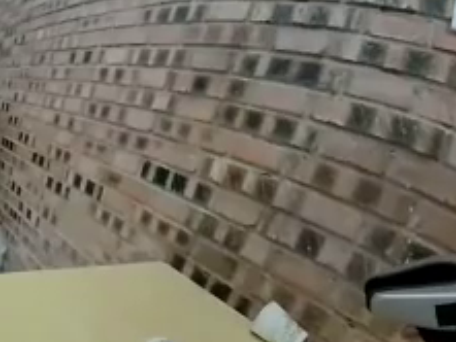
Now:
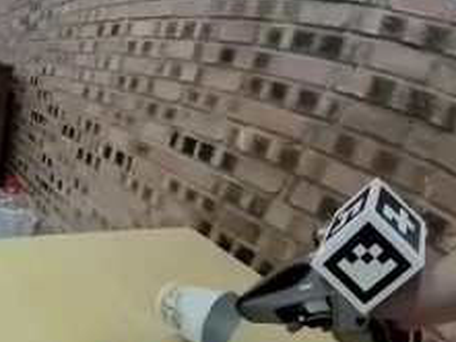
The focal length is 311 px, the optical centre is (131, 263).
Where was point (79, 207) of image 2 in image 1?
[48, 238]
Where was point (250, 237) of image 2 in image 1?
[226, 272]
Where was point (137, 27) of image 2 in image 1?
[109, 55]
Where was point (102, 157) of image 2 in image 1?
[72, 187]
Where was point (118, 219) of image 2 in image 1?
[88, 251]
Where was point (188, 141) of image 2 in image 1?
[160, 171]
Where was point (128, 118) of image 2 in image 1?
[99, 147]
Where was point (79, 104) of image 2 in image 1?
[50, 131]
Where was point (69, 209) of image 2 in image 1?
[37, 239]
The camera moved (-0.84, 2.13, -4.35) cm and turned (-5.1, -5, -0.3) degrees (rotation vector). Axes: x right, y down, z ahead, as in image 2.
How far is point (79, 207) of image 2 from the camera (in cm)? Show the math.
In image 1: (48, 238)
Lens distortion: small
Without the rotation = (48, 238) rotated by (5.1, 5, 0.3) degrees = (76, 210)
Shift in x = 76 - 79 = -3 px, too small to triangulate
Depth by eye ≈ 126.7 cm
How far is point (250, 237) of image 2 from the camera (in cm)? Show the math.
In image 1: (226, 272)
Lens distortion: small
Without the rotation = (226, 272) rotated by (5.1, 5, 0.3) degrees = (257, 245)
Shift in y = 245 - 237 = 8 px, too small to triangulate
Depth by eye ≈ 68.3 cm
